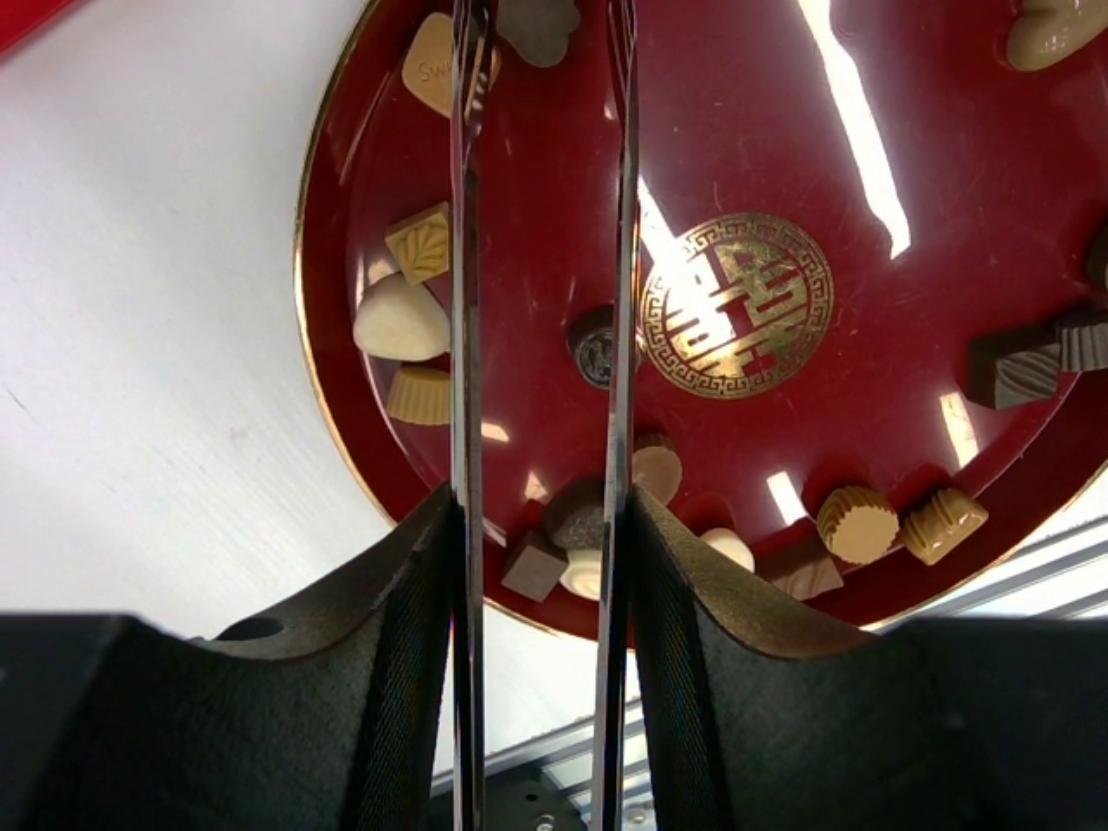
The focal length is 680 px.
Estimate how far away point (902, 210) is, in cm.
23.1
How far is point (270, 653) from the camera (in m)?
0.06
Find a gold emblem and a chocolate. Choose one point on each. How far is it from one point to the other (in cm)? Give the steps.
Gold emblem: pixel (736, 315), depth ~ 24.8 cm
Chocolate: pixel (1013, 364), depth ~ 24.2 cm
Difference across the image ~ 10.1 cm
Depth difference = 24.8 - 24.2 = 0.6 cm
Total distance = sqrt(difference across the image**2 + depth difference**2) = sqrt(10.1**2 + 0.6**2) = 10.1 cm
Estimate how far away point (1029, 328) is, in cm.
24.8
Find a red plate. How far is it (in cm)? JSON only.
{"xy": [940, 172], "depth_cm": 22.5}
